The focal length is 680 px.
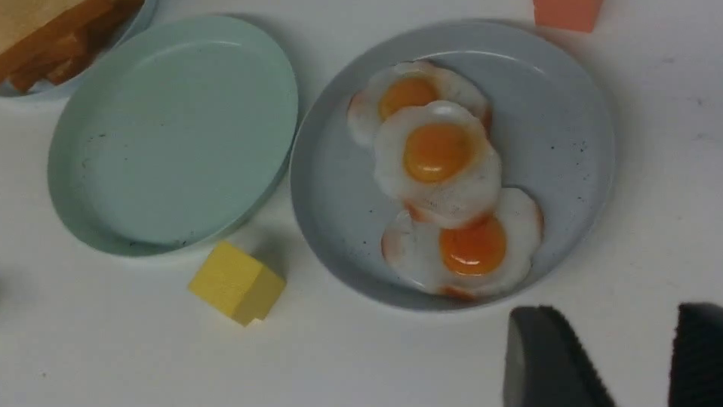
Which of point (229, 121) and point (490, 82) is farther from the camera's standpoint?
point (229, 121)

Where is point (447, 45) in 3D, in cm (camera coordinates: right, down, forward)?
(5.5, -10.1, 43.8)

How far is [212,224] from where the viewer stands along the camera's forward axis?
442 millimetres

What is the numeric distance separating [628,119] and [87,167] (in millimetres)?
363

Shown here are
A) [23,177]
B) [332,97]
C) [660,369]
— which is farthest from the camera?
[23,177]

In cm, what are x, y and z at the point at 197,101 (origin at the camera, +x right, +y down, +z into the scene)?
(-11.8, -7.3, 48.7)

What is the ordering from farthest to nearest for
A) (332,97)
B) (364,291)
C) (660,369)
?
(332,97), (364,291), (660,369)

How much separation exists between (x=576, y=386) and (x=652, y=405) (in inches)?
10.95

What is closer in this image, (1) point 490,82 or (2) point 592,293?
(2) point 592,293

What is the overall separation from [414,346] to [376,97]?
6.27 inches

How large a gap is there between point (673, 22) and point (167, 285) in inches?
13.71

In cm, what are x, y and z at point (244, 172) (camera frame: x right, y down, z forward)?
(-7.8, -2.1, 45.1)

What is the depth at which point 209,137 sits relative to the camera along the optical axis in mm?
471

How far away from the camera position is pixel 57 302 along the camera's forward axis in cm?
45.3

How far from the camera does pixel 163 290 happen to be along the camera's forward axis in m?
0.435

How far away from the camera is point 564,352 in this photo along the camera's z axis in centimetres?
9.5

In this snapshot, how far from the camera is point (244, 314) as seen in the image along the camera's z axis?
387 mm

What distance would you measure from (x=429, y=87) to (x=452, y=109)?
1.17 inches

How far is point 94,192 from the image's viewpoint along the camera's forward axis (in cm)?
47.9

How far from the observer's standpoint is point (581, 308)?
0.360 meters

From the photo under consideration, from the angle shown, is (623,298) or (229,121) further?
(229,121)

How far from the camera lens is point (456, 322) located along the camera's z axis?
37.5 cm

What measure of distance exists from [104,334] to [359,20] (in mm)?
271
